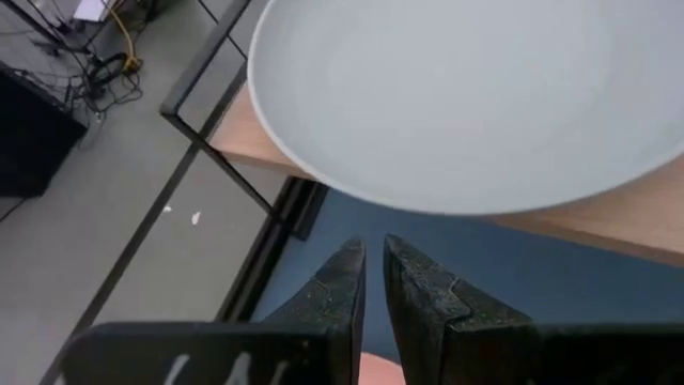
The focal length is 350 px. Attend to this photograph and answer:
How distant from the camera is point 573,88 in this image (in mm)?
139

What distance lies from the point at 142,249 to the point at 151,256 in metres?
0.059

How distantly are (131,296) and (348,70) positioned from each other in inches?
55.12

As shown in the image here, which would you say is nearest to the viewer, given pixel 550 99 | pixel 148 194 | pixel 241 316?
pixel 550 99

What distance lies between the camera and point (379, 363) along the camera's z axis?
8.98 inches

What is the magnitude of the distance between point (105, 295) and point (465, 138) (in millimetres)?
1552

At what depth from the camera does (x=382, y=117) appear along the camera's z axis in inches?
6.17

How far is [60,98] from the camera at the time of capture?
189.0 cm

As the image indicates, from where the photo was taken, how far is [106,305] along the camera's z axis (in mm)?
1271

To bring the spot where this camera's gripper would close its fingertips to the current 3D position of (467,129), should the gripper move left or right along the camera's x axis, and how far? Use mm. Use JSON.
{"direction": "right", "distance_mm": 40}

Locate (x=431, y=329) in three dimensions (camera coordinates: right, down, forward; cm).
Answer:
(1.7, 2.6, 6.6)

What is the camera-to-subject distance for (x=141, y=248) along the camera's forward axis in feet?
4.414

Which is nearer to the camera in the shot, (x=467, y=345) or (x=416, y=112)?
(x=467, y=345)

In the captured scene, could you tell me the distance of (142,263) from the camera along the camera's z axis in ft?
4.298

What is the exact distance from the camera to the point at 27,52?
2.050 m

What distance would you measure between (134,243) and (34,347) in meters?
0.496

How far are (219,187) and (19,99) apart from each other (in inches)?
42.68

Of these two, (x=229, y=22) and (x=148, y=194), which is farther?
(x=148, y=194)

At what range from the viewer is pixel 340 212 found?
1.004 feet

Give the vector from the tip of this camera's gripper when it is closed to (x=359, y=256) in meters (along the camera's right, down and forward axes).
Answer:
(-0.006, -0.004, -0.021)

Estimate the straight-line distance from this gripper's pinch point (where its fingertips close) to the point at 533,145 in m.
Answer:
0.074

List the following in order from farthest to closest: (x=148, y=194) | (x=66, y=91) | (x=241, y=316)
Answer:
(x=66, y=91) > (x=148, y=194) > (x=241, y=316)

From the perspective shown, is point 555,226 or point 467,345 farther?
point 555,226

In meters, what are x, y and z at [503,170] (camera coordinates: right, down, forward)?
(0.058, -0.009, 0.125)

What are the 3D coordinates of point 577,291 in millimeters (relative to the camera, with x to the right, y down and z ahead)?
(157, 64, 231)

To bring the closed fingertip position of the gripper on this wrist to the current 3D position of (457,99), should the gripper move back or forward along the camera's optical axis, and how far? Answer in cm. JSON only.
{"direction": "forward", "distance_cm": 4.2}

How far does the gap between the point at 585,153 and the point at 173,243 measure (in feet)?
4.643
